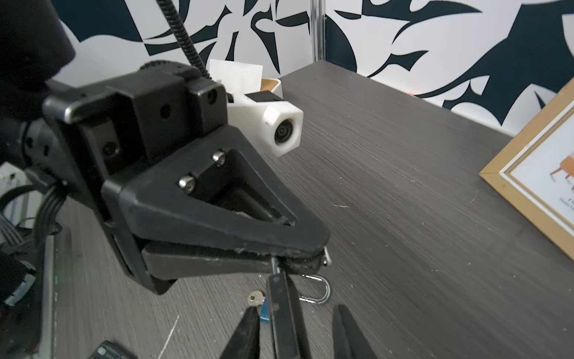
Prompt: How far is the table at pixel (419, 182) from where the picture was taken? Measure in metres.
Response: approx. 0.381 metres

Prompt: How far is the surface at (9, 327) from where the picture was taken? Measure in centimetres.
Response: approx. 30.4 centimetres

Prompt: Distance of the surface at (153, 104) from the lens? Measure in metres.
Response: approx. 0.103 metres

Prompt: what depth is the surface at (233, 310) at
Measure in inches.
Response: approx. 11.5 inches

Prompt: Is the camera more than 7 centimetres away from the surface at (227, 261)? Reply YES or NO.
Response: YES

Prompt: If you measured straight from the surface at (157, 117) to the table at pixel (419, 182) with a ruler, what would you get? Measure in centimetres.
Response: approx. 38.0 centimetres

